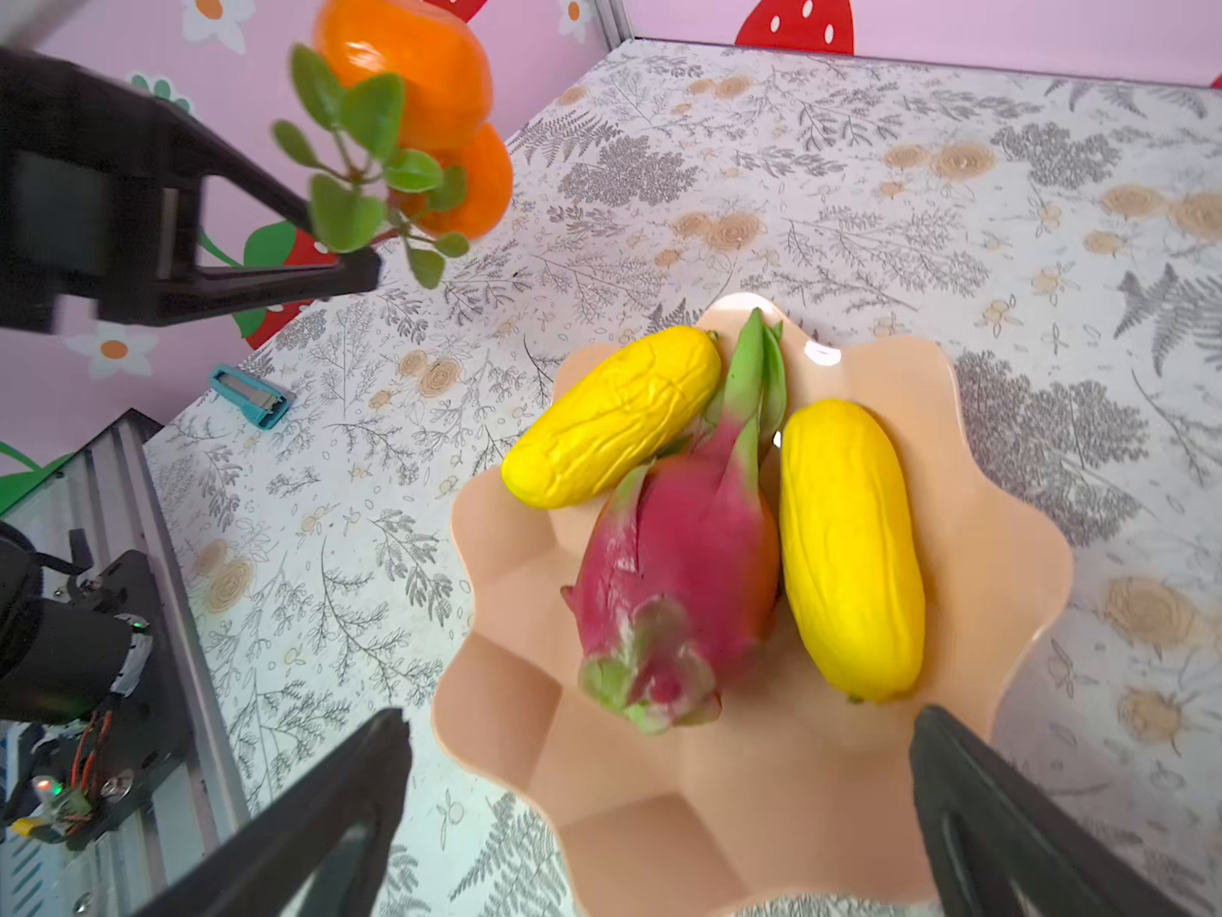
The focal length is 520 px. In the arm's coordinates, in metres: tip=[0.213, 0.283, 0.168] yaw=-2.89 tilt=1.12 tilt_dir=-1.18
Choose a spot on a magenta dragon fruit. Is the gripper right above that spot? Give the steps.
Magenta dragon fruit: pixel (682, 571)
Spot straight below the gripper: (749, 793)
Offset right in the image ~ -0.010 m
Offset up in the image ~ 0.060 m
Image right, in the arm's axes = (cos(yaw), sin(yaw)) = (cos(-2.89), sin(-2.89)) = (-0.969, -0.249)
Image up, in the arm's axes = (-sin(yaw), cos(yaw)) = (0.249, -0.969)
Move = offset right * image right + offset up * image up = -0.010 * (-0.969, -0.249) + 0.060 * (0.249, -0.969) = (0.025, -0.056) m
Target = tip + move = (0.213, 0.283) + (0.025, -0.056) = (0.238, 0.227) m
Length of the move = sqrt(0.025**2 + (-0.056)**2) = 0.061 m
Lined up (within 0.02 m)? 0.061 >= 0.02, so no
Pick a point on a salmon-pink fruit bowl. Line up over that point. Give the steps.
Salmon-pink fruit bowl: pixel (991, 555)
Spot straight below the gripper: (749, 793)
Offset right in the image ~ 0.102 m
Offset up in the image ~ 0.067 m
Image right, in the arm's axes = (cos(yaw), sin(yaw)) = (cos(-2.89), sin(-2.89)) = (-0.969, -0.249)
Image up, in the arm's axes = (-sin(yaw), cos(yaw)) = (0.249, -0.969)
Move = offset right * image right + offset up * image up = 0.102 * (-0.969, -0.249) + 0.067 * (0.249, -0.969) = (-0.082, -0.090) m
Target = tip + move = (0.213, 0.283) + (-0.082, -0.090) = (0.131, 0.193) m
Length of the move = sqrt((-0.082)**2 + (-0.090)**2) = 0.122 m
Lined up before moving (within 0.02 m)? 0.122 >= 0.02, so no
